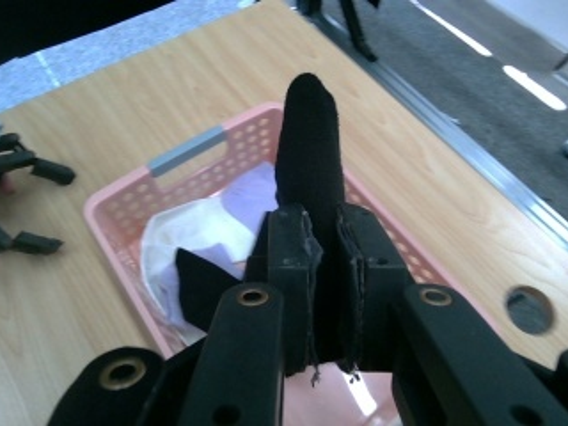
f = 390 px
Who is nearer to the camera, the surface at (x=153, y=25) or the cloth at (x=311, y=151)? The cloth at (x=311, y=151)
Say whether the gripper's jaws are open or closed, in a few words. Closed on a black item.
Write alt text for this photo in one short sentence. A black gripper holds a dark fabric item above a pink basket on a wooden table.
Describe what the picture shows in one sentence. A robot gripper pinches a piece of black fabric over a pink plastic basket containing white, lavender and black cloth items, on a light wood-look table with part of another gripper visible at the left.
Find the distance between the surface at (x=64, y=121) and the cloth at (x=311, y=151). 44.5 cm
